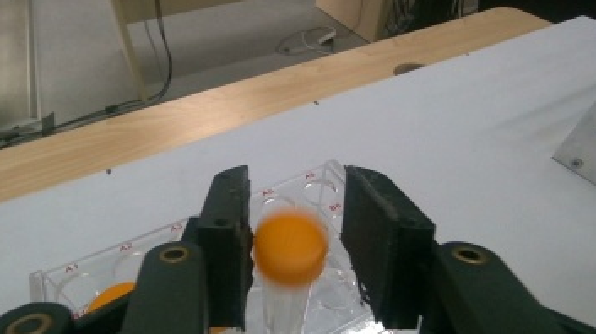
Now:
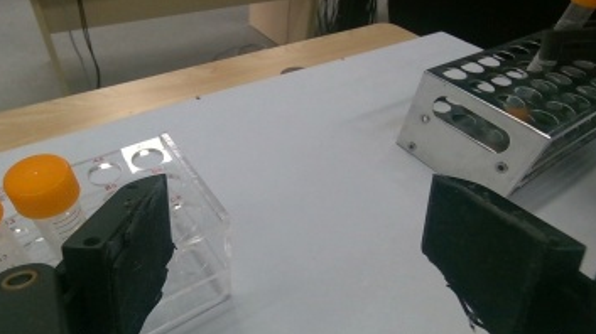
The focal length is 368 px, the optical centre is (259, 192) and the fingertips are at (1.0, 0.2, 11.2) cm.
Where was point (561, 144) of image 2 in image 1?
out of view
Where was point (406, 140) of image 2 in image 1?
[568, 156]
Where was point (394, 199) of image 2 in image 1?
[563, 228]
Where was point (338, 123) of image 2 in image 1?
[478, 133]
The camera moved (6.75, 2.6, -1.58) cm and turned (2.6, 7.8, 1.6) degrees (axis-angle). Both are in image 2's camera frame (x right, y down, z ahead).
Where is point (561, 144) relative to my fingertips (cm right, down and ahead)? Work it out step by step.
In image 1: out of view, so can't triangulate
Depth by eye ~ 26.3 cm
Right of the camera ~ 21.8 cm
Down from the camera ~ -3.5 cm
From the fingertips = (right, down, depth) - fingertips = (21.8, -3.5, 26.3) - (1.0, 0.2, 11.2) = (20.8, -3.7, 15.1) cm
If I closed now, would that point be between the fingertips? no
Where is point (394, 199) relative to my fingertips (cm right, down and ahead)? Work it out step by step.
In image 1: (563, 228)
Lens distortion: small
Corrected for the turn = (563, 228) rotated by (-2.6, -7.8, -1.6) degrees = (489, 234)
Disparity in x = 489 - 394 = 95 px
Pixels from centre = 489 - 259 = 230 px
Depth = (focal length * move right - pixels from centre * move ahead) / disparity = (368 * 6.75 - 230 * (-1.58)) / 95 = (2484 - (-363.4)) / 95 = 2847.4 / 95 = 30.0 cm
Right of the camera = (x - centre x) * depth / focal length = (394 - 259) * 30.0 / 368 = 11.0 cm
Down from the camera = (y - centre y) * depth / focal length = (199 - 192) * 30.0 / 368 = 0.6 cm
From the fingertips = (right, down, depth) - fingertips = (11.0, 0.6, 30.0) - (1.0, 0.2, 11.2) = (10.0, 0.4, 18.8) cm
If I closed now, would that point be between the fingertips? no
